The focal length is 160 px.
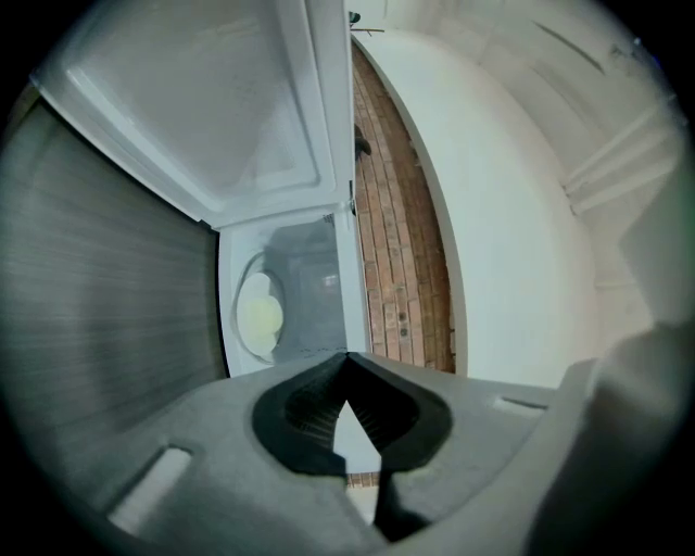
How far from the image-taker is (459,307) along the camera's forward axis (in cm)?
60.2

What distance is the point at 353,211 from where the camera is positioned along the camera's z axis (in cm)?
23.8

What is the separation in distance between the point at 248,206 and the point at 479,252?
0.801m

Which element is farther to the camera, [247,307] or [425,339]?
[425,339]

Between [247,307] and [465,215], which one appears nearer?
[247,307]

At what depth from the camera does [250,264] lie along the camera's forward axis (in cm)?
27.2

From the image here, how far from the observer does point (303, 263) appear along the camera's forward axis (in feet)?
1.658

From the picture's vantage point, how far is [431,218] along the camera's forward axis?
744 mm

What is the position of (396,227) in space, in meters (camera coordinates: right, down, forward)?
(0.235, -0.229, 0.749)

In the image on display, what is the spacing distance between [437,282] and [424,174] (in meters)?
0.598

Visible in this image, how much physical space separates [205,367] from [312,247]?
1.185 feet

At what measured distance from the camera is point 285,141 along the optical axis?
125 millimetres

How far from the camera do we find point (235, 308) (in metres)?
0.223

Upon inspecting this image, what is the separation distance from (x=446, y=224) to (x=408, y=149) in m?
0.558

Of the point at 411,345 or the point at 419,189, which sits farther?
the point at 419,189

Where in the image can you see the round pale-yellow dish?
(261, 316)

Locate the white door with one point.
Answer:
(206, 98)

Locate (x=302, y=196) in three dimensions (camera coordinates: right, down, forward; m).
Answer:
(-0.061, -0.107, 0.204)

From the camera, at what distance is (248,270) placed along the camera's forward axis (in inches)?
10.35
